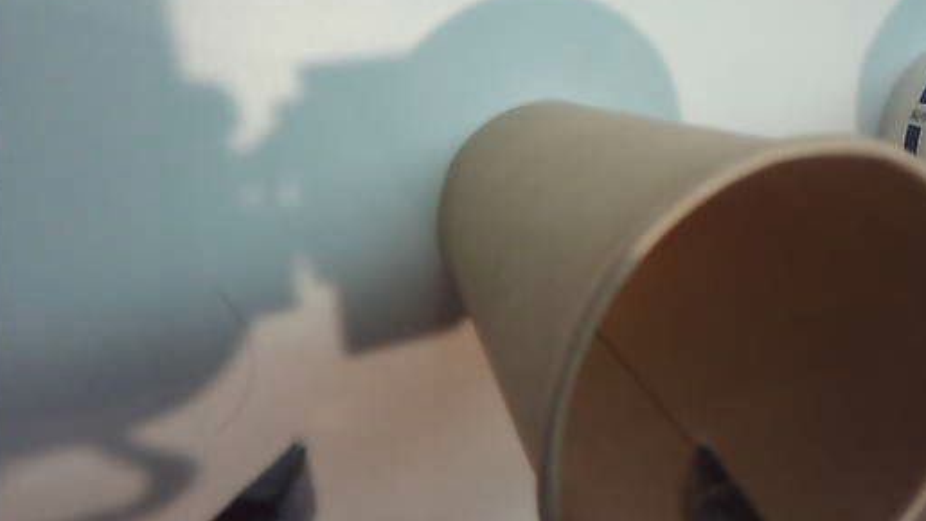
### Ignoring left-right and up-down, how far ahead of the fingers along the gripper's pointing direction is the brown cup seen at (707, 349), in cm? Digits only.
6.7

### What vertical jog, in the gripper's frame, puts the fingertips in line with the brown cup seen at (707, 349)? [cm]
4.1 down

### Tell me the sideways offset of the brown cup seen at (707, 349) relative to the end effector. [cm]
3.6 right

